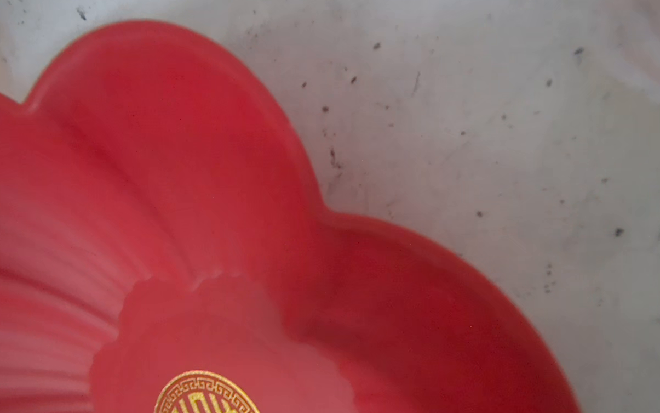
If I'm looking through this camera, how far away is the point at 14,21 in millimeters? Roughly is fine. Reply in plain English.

Maybe 185 millimeters.

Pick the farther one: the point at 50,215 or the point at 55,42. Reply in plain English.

The point at 55,42, it's more distant.

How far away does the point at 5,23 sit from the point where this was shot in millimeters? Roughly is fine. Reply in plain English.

Around 187 millimeters.

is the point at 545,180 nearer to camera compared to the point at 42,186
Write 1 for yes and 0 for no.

1

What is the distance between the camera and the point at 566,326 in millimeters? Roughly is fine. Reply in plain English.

Depth: 97 millimeters.

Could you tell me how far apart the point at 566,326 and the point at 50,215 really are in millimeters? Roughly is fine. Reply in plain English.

Straight line: 171 millimeters.

